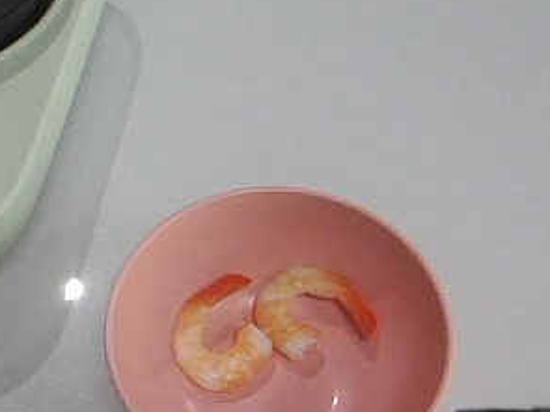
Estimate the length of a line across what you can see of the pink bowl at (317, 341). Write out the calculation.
Actual span ≈ 13.2 cm
Endpoints: (107, 341), (450, 341)
Span in the image = 450 - 107 = 343 px
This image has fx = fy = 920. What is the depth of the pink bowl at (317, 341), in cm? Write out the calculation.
Distance from the camera = focal length · actual span / span in the image = 920 · 13.2 / 343 = 35.4 cm
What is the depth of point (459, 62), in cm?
52.2
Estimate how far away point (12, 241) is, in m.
0.408
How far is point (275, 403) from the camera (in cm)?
39.0
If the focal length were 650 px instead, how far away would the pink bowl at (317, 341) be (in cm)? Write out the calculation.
Distance from the camera = focal length · actual span / span in the image = 650 · 13.2 / 343 = 25.0 cm
